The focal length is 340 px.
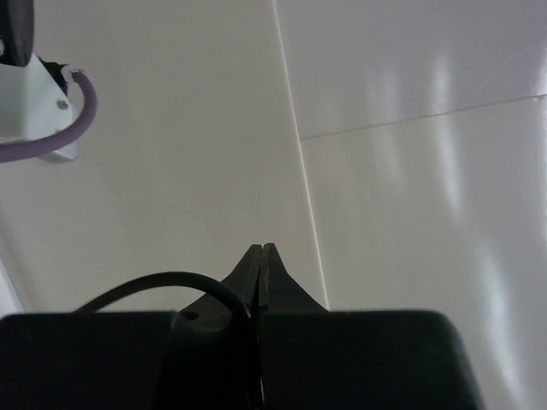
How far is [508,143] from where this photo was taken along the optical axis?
54.0 centimetres

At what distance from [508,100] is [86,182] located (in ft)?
2.27

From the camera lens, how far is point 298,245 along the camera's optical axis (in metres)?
0.57

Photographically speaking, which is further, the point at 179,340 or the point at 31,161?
the point at 31,161

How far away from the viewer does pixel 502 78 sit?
1.690 ft

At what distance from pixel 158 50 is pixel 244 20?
0.14 metres

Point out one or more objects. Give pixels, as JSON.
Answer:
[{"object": "cord", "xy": [162, 282]}]

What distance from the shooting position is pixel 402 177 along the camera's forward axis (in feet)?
1.83

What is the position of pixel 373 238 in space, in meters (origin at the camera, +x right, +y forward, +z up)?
(0.171, 0.586, -0.054)

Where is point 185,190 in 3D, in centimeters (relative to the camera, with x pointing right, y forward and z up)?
(-14.7, 55.2, 2.8)

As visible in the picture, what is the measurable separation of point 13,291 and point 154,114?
0.41m

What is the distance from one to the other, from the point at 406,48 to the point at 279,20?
7.77 inches

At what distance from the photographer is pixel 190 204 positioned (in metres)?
0.56

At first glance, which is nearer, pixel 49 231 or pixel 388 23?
pixel 388 23

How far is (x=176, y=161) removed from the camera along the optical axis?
1.771ft

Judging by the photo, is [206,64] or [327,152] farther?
[327,152]

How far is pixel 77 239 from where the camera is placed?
0.59 meters

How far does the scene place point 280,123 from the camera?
0.52 meters
